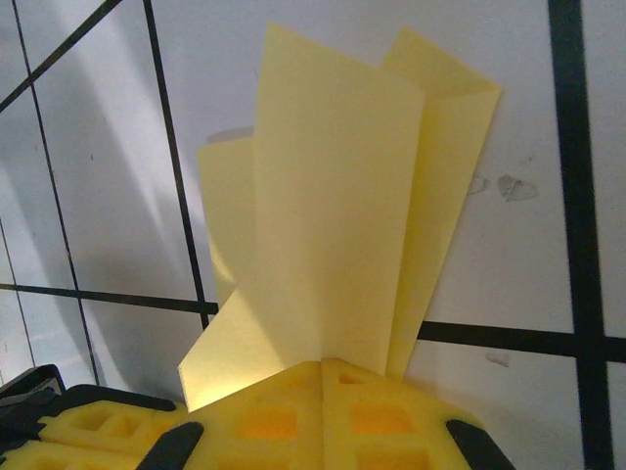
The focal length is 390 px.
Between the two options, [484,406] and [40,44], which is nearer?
[484,406]

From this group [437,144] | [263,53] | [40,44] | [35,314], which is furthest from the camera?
[35,314]

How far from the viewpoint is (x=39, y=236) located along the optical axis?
7.97 inches

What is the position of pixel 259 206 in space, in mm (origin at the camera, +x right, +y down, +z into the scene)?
(-13, -8, 94)

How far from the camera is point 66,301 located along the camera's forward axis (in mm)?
195

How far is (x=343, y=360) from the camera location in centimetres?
8.7

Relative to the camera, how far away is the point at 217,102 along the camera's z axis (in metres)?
0.101

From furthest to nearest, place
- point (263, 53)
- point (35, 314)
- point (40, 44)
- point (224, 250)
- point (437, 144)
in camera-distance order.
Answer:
point (35, 314) > point (40, 44) > point (224, 250) > point (263, 53) > point (437, 144)

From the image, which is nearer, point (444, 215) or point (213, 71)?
point (444, 215)

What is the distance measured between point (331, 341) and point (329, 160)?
0.132 feet

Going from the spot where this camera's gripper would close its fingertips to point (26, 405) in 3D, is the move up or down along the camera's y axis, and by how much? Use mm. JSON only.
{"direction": "down", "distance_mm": 21}

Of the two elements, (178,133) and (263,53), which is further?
(178,133)

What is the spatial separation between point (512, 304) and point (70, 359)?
22.3cm

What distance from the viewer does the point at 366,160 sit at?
0.073 meters

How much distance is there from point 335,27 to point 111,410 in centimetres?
13.4

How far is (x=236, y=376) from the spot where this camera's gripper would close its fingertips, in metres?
0.034

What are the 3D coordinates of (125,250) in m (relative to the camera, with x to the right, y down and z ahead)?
(-0.071, 0.004, 0.146)

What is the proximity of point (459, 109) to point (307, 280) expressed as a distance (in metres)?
0.046

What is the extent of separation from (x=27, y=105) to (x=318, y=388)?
0.194m

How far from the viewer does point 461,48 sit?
6.3cm

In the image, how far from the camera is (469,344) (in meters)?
0.071

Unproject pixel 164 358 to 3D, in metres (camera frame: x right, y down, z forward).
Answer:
(-0.055, 0.044, 0.142)

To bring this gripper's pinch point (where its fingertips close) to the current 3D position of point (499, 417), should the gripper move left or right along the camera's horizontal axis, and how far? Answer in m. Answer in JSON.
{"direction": "right", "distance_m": 0.032}

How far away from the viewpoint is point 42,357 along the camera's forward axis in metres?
0.238

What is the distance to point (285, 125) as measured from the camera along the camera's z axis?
8.3cm

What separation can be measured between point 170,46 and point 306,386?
98 millimetres

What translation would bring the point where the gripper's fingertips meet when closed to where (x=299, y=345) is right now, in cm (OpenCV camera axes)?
(-0.5, -0.8, 0.2)
